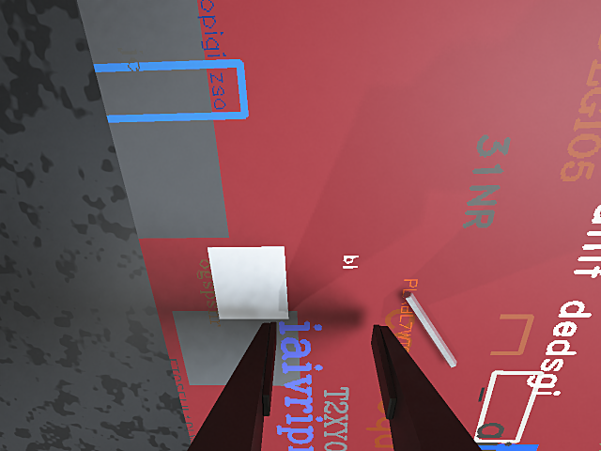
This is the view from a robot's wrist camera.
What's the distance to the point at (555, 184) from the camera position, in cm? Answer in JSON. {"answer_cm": 12.5}
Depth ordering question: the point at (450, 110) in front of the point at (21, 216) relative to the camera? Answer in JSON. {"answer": true}
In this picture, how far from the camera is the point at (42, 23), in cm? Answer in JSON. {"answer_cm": 11.0}
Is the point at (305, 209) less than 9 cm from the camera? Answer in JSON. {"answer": false}
